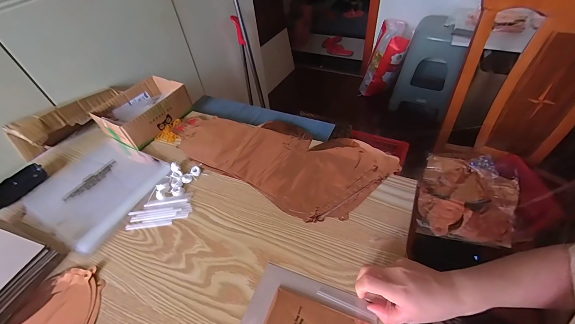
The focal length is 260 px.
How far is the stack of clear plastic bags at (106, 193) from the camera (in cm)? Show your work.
Opposite edges: (148, 154), (63, 242)
Actual size ≈ 25.1 cm
Size in the image = √((148 − 63)² + (242 − 154)²) = 122 px
Depth = focal length × actual size / size in the image = 260 × 25.1 / 122 = 53.5 cm
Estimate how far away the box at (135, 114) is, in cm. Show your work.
Opposite edges: (106, 134), (185, 86)
Actual size ≈ 22.7 cm
Size in the image = √((185 − 106)² + (134 − 86)²) = 92 px
Depth = focal length × actual size / size in the image = 260 × 22.7 / 92 = 64.2 cm
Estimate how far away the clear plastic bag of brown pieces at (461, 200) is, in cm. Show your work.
Opposite edges: (417, 190), (516, 208)
Actual size ≈ 30.1 cm
Size in the image = √((516 − 417)² + (208 − 190)²) = 101 px
Depth = focal length × actual size / size in the image = 260 × 30.1 / 101 = 77.5 cm
